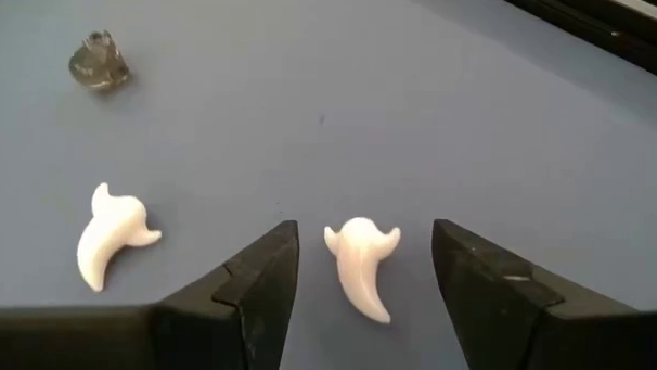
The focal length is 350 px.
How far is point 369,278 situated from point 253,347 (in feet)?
0.17

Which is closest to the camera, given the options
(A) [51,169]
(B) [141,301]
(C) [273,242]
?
(C) [273,242]

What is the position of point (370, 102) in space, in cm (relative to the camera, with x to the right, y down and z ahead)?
(1.7, -3.3, 14.1)

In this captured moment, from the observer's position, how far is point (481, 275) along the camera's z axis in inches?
3.03

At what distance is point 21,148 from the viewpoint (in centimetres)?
14.5

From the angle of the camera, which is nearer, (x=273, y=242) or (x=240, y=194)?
(x=273, y=242)

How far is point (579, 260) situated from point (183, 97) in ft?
0.52

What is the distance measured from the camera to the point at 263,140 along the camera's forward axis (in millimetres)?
138

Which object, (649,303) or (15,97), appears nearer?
(649,303)

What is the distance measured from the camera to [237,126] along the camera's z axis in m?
0.14

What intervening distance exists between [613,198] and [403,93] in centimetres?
8.1

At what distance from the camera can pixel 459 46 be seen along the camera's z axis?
0.494 feet

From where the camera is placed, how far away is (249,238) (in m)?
0.12

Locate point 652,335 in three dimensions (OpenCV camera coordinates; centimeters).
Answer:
(3.8, 1.8, 4.1)

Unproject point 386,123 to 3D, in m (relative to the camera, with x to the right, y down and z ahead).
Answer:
(0.023, -0.024, 0.137)

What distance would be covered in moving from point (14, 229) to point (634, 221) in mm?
217

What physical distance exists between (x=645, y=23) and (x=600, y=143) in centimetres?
5.5

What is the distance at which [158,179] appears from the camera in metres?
0.13

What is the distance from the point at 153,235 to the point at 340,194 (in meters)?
0.07

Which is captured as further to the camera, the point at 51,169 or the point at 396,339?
the point at 51,169

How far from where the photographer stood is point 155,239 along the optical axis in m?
0.12

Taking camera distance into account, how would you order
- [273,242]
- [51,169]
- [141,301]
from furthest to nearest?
[51,169] > [141,301] > [273,242]

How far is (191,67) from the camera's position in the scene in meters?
0.16
